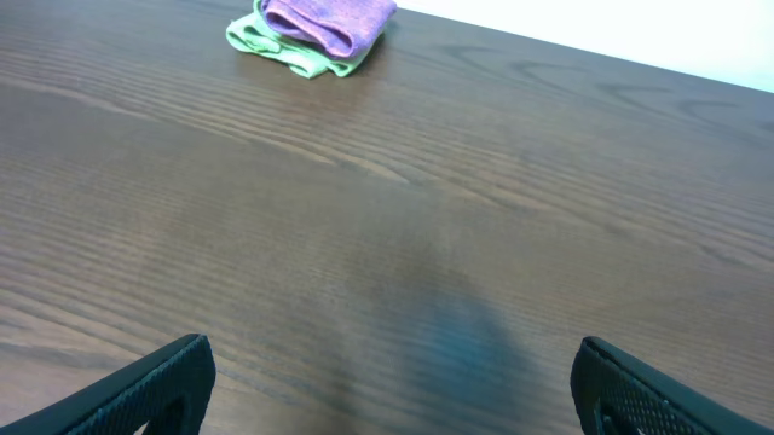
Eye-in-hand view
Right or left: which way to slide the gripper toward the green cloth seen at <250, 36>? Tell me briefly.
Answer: Left for the green cloth seen at <250, 36>.
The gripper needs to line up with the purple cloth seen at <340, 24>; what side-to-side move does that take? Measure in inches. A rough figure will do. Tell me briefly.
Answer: 2in to the left, approximately.
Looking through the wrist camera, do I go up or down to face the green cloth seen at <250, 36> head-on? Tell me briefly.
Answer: Up, as the camera sees it.
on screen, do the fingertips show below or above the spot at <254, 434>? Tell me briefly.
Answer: The fingertips appear above the spot at <254, 434> in the photo.
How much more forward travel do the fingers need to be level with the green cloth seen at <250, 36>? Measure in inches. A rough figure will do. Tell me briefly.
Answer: 14in or so.
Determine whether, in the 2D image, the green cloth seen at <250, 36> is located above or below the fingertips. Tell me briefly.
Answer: In the 2D image, the green cloth seen at <250, 36> is above the fingertips.
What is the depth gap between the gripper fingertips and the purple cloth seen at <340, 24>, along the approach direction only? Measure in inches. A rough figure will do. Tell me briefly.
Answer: About 13in, forward only.
